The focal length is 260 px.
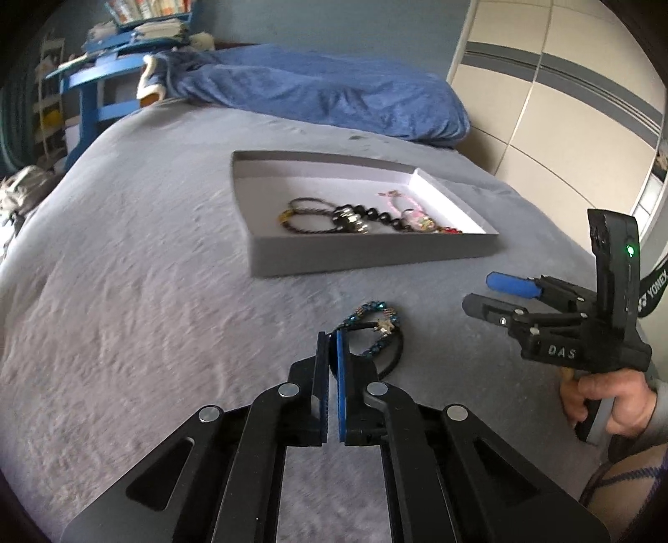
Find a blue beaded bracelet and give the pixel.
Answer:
(378, 328)

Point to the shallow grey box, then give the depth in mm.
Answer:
(375,255), 205 mm

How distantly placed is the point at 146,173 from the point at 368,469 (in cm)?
38.7

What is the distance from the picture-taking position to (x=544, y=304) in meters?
0.24

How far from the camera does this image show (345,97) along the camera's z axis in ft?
2.72

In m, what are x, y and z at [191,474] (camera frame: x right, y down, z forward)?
(-0.033, 0.047, 0.040)

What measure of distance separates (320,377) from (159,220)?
0.700ft

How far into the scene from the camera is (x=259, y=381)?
0.12 meters

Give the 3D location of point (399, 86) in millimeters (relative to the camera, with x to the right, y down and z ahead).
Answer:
(288, -828, 874)

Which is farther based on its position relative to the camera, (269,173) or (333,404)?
(269,173)

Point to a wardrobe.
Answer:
(563,138)

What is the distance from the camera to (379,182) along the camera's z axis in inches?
14.87

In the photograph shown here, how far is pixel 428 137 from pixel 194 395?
1.12m

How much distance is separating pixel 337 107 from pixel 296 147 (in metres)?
0.55

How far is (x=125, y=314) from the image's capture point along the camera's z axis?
4.94 inches

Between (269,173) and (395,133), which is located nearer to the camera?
(269,173)

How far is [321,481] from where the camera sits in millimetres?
91

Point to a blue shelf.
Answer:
[104, 74]

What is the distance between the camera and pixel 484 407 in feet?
0.44

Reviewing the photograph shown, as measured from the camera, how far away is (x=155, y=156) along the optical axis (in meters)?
0.30

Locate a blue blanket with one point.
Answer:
(317, 96)

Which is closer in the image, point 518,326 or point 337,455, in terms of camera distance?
point 337,455
